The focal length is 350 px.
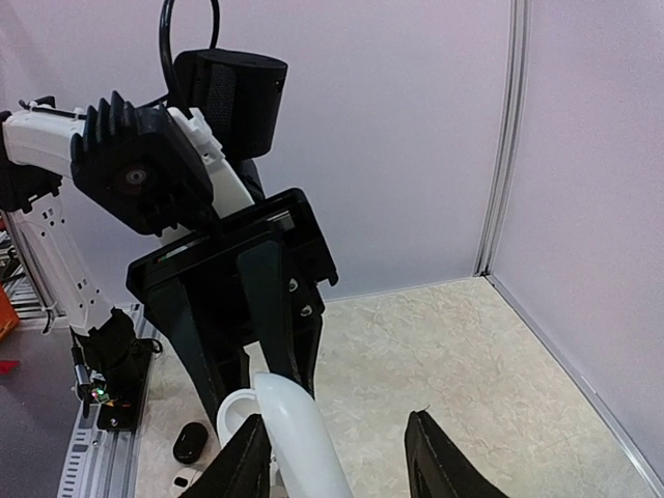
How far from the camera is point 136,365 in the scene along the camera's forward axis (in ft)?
1.66

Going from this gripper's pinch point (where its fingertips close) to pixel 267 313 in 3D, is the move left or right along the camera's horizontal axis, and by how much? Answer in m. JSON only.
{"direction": "left", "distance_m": 0.026}

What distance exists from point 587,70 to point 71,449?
1007 millimetres

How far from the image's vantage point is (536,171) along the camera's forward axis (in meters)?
0.60

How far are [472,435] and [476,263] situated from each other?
0.47m

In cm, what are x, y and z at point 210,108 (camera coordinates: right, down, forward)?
(-7.2, -8.1, 18.7)

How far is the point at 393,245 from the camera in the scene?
73.7 centimetres

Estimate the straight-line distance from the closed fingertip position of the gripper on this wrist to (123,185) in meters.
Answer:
0.10

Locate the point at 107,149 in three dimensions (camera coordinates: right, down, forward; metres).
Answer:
(-0.065, -0.028, 0.085)

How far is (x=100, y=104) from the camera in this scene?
0.09 meters

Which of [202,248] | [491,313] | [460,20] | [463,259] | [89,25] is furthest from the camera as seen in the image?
[463,259]

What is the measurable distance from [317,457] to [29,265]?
0.79 m

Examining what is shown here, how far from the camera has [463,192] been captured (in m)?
0.71

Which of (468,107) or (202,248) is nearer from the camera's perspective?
(202,248)

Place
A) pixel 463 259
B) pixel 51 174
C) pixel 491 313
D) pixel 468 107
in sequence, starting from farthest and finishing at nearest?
pixel 463 259, pixel 491 313, pixel 468 107, pixel 51 174

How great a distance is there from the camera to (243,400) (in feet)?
0.36

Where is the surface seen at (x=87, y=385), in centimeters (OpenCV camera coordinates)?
(-34.8, 19.5, 39.1)

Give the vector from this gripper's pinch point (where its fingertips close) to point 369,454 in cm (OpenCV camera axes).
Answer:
(4.7, 22.5, 32.4)

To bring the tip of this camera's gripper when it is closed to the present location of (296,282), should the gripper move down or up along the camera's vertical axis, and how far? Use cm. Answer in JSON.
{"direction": "up", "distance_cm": 3.7}

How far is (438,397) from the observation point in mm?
495

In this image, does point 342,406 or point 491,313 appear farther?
point 491,313

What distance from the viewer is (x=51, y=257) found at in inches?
13.66

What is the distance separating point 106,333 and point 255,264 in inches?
16.34

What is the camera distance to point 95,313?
0.41 metres

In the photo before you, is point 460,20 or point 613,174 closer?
point 613,174

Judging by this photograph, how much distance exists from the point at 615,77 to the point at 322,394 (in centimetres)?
66.8

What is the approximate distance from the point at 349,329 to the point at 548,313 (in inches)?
15.64
